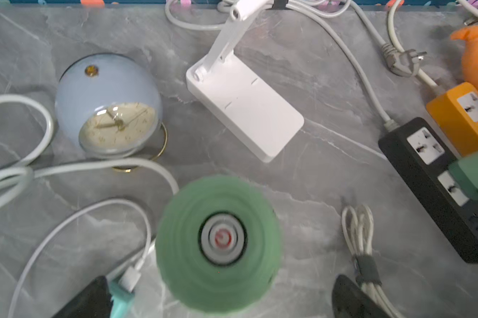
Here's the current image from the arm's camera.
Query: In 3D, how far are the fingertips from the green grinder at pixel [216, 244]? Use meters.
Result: 0.045 m
